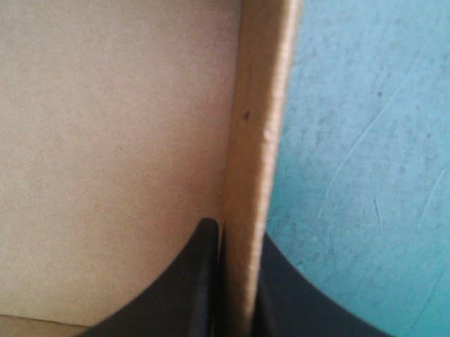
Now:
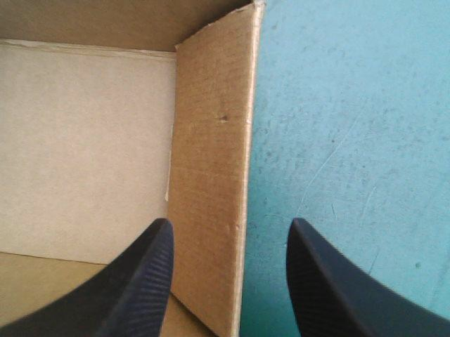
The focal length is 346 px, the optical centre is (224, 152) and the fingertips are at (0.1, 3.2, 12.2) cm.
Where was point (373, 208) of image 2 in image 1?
[439, 202]
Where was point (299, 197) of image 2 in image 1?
[323, 190]
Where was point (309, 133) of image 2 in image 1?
[340, 81]
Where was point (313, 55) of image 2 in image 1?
out of view
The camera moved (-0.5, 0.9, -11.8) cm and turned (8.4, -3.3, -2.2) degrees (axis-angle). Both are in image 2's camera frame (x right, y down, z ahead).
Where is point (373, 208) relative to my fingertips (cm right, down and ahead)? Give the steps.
Match in image 1: (439, 202)
Lens distortion: small
With the camera's turn undone = (439, 202) rotated by (-8.4, 3.3, 2.2) degrees = (473, 268)
Shift in x = 473 - 373 = 100 px
Pixels from centre = 473 - 224 = 249 px
Depth = (focal length * move right - pixels from centre * move ahead) / shift = (346 * (-0.5) - 249 * (-11.8)) / 100 = (-173 - (-2938.2)) / 100 = 2765.2 / 100 = 27.7 cm
Right of the camera: about 11.8 cm
Down from the camera: about 4.4 cm
Offset = (right, down, depth) - fingertips = (11.8, 4.4, 27.7) - (0.1, 3.2, 12.2) = (11.7, 1.2, 15.5) cm
Between the fingers? no
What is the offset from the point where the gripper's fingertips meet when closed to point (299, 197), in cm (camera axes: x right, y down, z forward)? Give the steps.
Match in image 1: (323, 190)
Lens distortion: small
With the camera's turn undone = (323, 190) rotated by (-8.4, 3.3, 2.2) degrees = (346, 248)
Shift in y = 248 - 197 = 51 px
Pixels from centre = 248 - 152 = 96 px
Depth = (focal length * move down - pixels from centre * move ahead) / shift = (346 * 0.9 - 96 * (-11.8)) / 51 = (311.4 - (-1132.8)) / 51 = 1444.2 / 51 = 28.3 cm
Right of the camera = (x - centre x) * depth / focal length = (299 - 224) * 28.3 / 346 = 6.1 cm
Down from the camera = (y - centre y) * depth / focal length = (197 - 152) * 28.3 / 346 = 3.7 cm
Offset = (right, down, depth) - fingertips = (6.1, 3.7, 28.3) - (0.1, 3.2, 12.2) = (6.0, 0.5, 16.1) cm
Between the fingers? no
